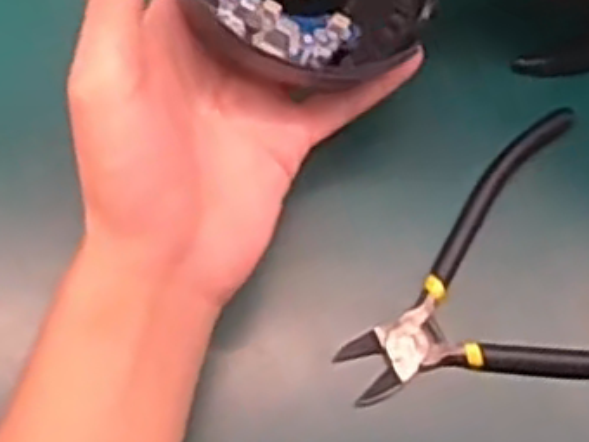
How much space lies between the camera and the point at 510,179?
19.18 inches

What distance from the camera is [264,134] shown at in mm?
428

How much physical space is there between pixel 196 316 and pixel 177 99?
0.258ft

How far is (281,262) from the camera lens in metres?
0.488

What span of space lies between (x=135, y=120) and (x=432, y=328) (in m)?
0.163

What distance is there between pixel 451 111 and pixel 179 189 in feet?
0.548

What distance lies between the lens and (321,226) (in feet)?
1.622

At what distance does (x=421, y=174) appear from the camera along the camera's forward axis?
1.655 feet

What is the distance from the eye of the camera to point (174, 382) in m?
0.397

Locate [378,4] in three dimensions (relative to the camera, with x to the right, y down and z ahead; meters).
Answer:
(0.034, -0.087, 0.441)

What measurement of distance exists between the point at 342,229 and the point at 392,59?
9.4 cm

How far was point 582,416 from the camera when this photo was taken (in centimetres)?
47.6

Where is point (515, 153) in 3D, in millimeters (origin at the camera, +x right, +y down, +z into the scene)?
(96, -29, 479)

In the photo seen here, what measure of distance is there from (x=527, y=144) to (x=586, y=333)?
86 millimetres

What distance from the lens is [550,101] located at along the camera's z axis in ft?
1.645

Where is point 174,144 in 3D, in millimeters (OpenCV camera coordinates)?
(-42, -27, 385)

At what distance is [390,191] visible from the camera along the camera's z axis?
1.648ft
